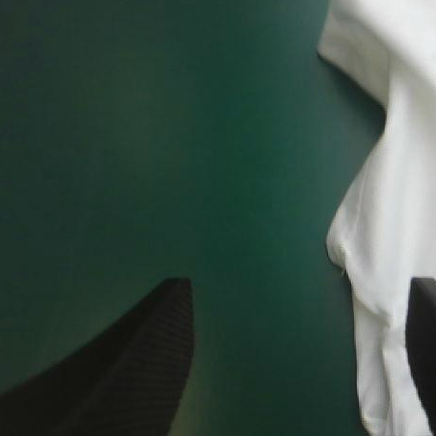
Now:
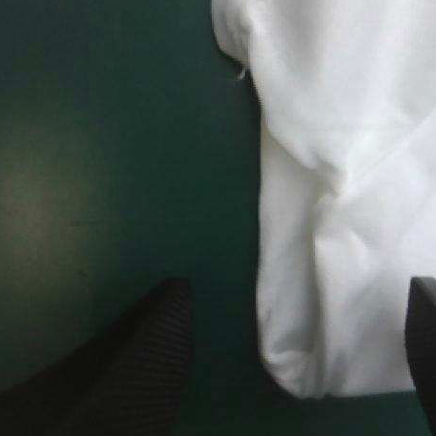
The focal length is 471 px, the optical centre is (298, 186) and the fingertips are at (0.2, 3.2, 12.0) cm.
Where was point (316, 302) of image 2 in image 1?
[387, 387]
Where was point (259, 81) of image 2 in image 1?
[350, 275]
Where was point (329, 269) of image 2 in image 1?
[391, 367]
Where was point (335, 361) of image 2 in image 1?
[399, 418]
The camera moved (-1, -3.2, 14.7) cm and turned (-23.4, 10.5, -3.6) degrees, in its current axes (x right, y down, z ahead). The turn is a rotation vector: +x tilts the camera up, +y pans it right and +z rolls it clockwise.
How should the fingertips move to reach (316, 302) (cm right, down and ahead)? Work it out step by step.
Match in image 1: (387, 387)
Lens distortion: small
Without the rotation = (387, 387) rotated by (23.4, -10.5, 3.6) degrees = (289, 184)
Parallax in y = 184 - 302 = -118 px
Pixels from centre = 184 - 186 = -2 px
Depth = (focal length × move down - pixels from centre × move ahead) / parallax = (471 × (-3.2) - (-2) × 14.7) / (-118) = (-1507.2 - (-29.4)) / (-118) = -1477.8 / (-118) = 12.5 cm
Right of the camera = (x - centre x) × depth / focal length = (316 - 298) × 12.5 / 471 = 0.5 cm
Down from the camera = (y - centre y) × depth / focal length = (302 - 186) × 12.5 / 471 = 3.1 cm
From the fingertips = (right, down, depth) - fingertips = (0.5, 3.1, 12.5) - (0.2, 3.2, 12.0) = (0.3, -0.1, 0.5) cm
Between the fingers? yes
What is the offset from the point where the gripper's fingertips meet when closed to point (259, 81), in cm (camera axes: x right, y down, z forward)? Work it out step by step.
Match in image 1: (350, 275)
Lens distortion: small
Without the rotation = (350, 275) rotated by (23.4, -10.5, 3.6) degrees = (263, 80)
Parallax in x = 263 - 259 = 4 px, too small to triangulate
Depth by eye ≈ 11.0 cm
Right of the camera = (x - centre x) × depth / focal length = (259 - 298) × 11.0 / 471 = -0.9 cm
Down from the camera = (y - centre y) × depth / focal length = (81 - 186) × 11.0 / 471 = -2.5 cm
From the fingertips = (right, down, depth) - fingertips = (-0.9, -2.5, 11.0) - (0.2, 3.2, 12.0) = (-1.1, -5.7, -1.0) cm
Between the fingers? no
